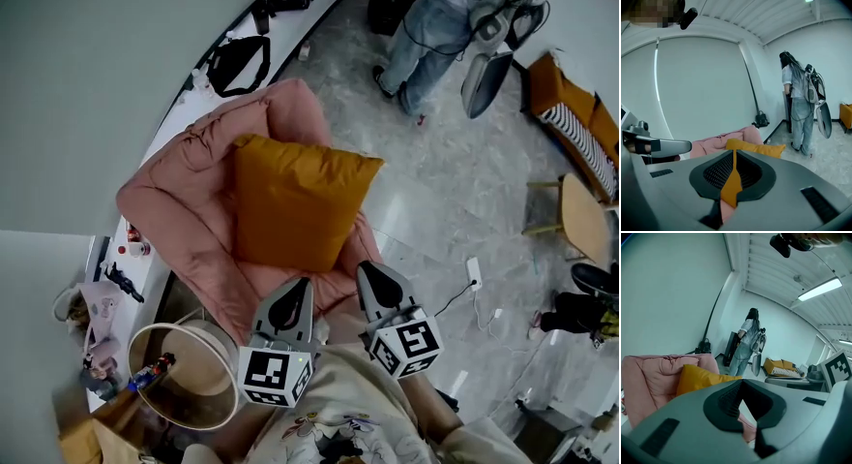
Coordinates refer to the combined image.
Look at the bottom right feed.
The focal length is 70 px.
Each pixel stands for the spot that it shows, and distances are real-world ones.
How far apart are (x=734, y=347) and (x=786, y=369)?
2.18 meters

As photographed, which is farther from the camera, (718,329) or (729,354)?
(729,354)

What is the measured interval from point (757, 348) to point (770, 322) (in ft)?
5.36

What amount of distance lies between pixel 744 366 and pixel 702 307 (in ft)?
4.34

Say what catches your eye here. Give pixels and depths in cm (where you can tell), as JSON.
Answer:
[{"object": "chair", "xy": [650, 377]}, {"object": "pillow", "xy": [701, 379], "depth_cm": 32.3}]

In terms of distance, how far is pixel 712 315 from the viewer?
1376mm

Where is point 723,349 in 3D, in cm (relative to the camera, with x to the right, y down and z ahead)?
(-48.0, 2.4, 243.0)

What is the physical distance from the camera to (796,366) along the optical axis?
8.139ft

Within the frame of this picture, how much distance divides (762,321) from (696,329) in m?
2.04

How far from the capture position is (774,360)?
89.19 inches

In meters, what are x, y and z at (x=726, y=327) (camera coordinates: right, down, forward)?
(-0.312, -0.626, 2.016)

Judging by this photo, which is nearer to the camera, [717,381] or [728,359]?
[717,381]

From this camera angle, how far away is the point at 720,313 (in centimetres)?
136.3

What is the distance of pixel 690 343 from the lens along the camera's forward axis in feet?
3.55

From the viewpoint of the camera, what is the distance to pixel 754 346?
1155 mm

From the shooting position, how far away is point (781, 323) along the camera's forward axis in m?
2.14

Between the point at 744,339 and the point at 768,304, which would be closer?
the point at 744,339

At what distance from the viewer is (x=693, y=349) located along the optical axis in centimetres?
122.2
